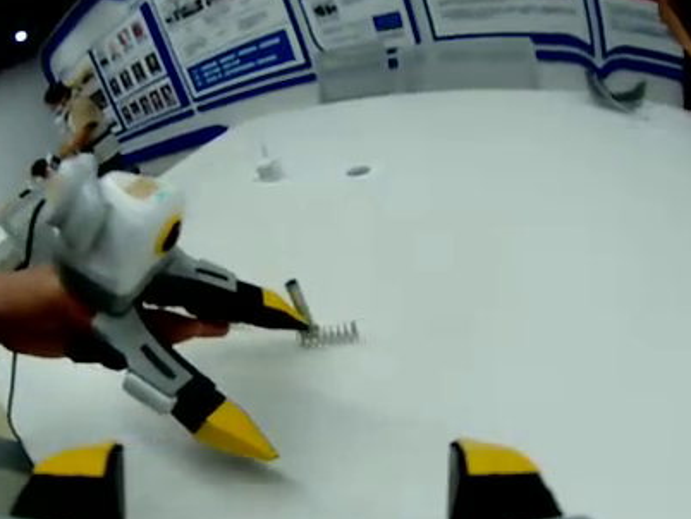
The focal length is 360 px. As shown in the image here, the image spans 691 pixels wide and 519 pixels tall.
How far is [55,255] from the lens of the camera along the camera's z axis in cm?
15.4

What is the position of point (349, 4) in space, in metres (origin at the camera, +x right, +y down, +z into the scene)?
(0.093, -1.557, 1.812)

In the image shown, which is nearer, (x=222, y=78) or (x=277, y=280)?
(x=277, y=280)

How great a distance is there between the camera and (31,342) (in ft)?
0.539

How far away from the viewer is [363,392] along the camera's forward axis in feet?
0.829

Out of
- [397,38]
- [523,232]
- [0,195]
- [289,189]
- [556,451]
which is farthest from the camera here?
[0,195]

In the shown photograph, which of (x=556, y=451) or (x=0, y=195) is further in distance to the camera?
(x=0, y=195)

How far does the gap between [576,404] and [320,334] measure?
8.56 inches

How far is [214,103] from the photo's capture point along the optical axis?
2.650m

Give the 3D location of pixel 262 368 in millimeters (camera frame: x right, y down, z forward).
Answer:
(-69, 93, 291)

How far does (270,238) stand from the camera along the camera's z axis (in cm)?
47.4

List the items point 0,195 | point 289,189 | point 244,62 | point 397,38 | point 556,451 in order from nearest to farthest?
point 556,451
point 289,189
point 397,38
point 244,62
point 0,195

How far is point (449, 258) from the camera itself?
35.4 centimetres

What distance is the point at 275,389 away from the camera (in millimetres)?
271

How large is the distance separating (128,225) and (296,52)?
96.06 inches

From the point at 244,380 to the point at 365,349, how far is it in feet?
0.343

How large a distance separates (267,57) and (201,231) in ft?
7.247

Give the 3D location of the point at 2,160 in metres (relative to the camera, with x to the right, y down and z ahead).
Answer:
(-3.942, -1.279, 2.688)

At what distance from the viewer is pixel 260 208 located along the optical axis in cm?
55.7

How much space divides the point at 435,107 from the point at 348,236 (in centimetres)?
58.1

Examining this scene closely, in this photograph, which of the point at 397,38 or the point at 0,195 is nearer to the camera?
the point at 397,38

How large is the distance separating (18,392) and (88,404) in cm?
17.9

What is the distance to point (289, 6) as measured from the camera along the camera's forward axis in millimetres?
1921
